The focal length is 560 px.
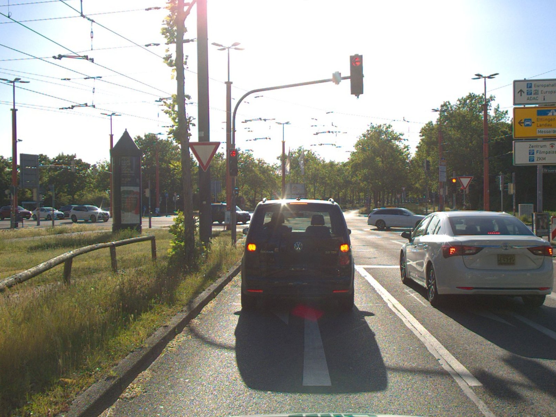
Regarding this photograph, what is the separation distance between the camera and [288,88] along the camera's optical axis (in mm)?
17709

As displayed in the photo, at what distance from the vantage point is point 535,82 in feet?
71.7

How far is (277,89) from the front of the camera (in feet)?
58.3

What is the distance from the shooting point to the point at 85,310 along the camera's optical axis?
632cm

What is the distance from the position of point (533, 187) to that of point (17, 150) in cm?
6125

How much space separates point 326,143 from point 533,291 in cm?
2911

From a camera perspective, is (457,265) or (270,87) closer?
(457,265)

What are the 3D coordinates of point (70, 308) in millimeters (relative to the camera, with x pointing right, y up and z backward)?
(-2379, -1095, -6555)

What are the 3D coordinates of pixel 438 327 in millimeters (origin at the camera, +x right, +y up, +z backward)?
(2065, -1463, -7173)

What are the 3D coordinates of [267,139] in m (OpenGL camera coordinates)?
(-0.60, 3.81, -32.66)

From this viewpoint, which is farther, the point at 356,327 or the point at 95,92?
the point at 95,92

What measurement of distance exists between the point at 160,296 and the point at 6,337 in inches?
140

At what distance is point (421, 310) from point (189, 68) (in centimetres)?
721

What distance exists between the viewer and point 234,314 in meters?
8.14

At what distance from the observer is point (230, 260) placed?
44.9ft

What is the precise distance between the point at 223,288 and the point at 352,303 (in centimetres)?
293

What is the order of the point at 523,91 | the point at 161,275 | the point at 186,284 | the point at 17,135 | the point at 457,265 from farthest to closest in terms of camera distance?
the point at 17,135
the point at 523,91
the point at 161,275
the point at 186,284
the point at 457,265

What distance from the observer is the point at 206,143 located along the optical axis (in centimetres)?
1454

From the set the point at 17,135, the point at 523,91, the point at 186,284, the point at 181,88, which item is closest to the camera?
the point at 186,284

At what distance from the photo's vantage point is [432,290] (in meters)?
9.22

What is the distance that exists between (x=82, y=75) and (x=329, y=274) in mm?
16441

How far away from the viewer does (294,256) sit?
799 centimetres

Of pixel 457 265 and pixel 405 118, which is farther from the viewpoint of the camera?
pixel 405 118
